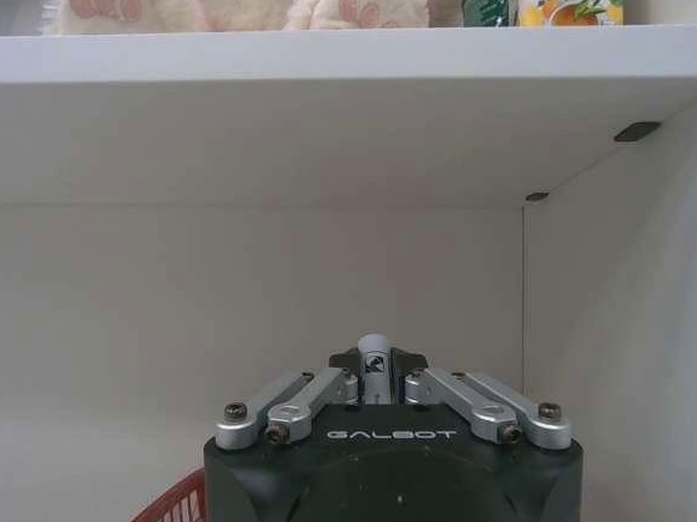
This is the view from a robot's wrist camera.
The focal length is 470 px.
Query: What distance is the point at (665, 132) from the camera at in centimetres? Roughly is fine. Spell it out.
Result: seventeen centimetres
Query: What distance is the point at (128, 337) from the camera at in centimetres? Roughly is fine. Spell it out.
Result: thirty-seven centimetres
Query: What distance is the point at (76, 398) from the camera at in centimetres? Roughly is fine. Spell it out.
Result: thirty-eight centimetres
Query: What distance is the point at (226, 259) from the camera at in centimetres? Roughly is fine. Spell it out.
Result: thirty-seven centimetres
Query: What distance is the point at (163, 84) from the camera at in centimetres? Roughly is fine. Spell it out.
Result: sixteen centimetres
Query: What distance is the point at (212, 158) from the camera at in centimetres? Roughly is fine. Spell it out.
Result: twenty-five centimetres
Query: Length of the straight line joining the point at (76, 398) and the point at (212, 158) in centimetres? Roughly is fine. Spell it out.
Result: twenty-five centimetres
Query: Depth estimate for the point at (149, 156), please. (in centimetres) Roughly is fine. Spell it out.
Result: twenty-five centimetres
